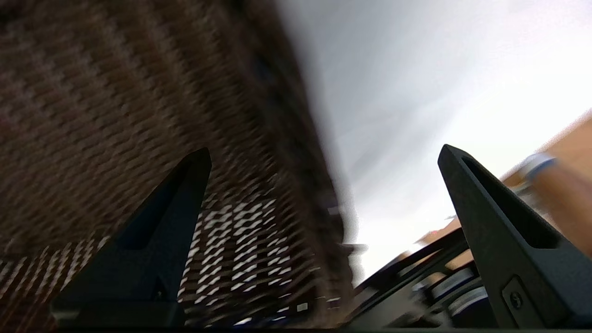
Q1. what depth is pixel (478, 94) at
A1. 22.3 centimeters.

Q2. Find the distance between pixel (345, 153) and the camera.
A2. 24.8 centimeters.

Q3. is the camera less than 10 centimeters away from pixel (355, 126)
(Y/N)
A3. N.

Q4. Straight-line distance, pixel (478, 94) to pixel (355, 126)?
A4. 9.4 centimeters.

Q5. depth from camera for pixel (331, 143)
A5. 24.2 centimeters.

Q6. Given pixel (500, 295) and pixel (462, 82), return the one farther from the camera.
A6. Pixel (462, 82).

Q7. Give the depth of pixel (534, 281) relative to the camera.
A7. 7.0 centimeters.

